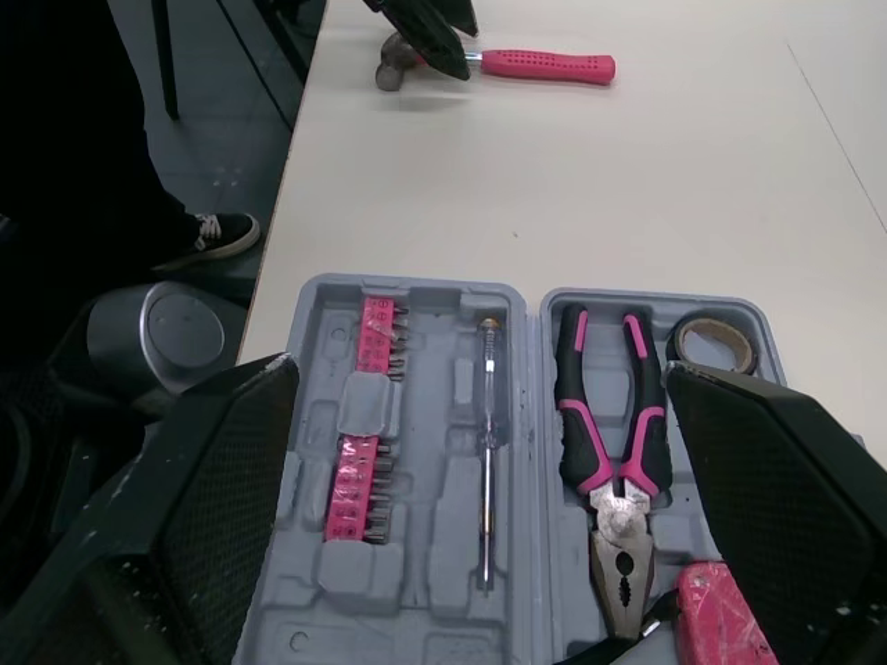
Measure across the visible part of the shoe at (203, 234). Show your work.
Real size ≈ 8.9 cm
Edges: (199, 216), (209, 259)
Apparent size = √((209 − 199)² + (259 − 216)²) = 44 px
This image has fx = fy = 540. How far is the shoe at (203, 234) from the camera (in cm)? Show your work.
Depth = focal length × real size / apparent size = 540 × 8.9 / 44 = 109.2 cm
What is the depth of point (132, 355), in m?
0.341
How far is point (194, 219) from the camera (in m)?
1.071
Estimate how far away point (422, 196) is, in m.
0.352
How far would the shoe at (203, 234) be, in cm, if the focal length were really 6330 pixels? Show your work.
Depth = focal length × real size / apparent size = 6330 × 8.9 / 44 = 1280.4 cm
